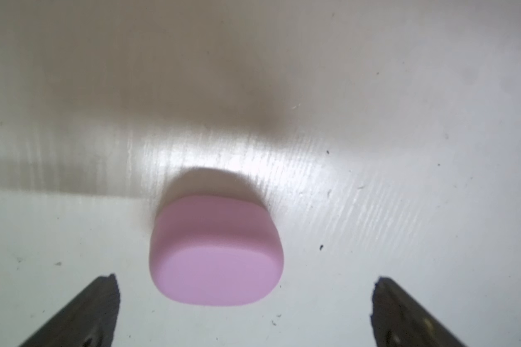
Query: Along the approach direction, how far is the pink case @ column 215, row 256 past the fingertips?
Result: Looks like 0.014 metres.
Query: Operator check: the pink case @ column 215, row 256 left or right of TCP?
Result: Pretty sure it's left.
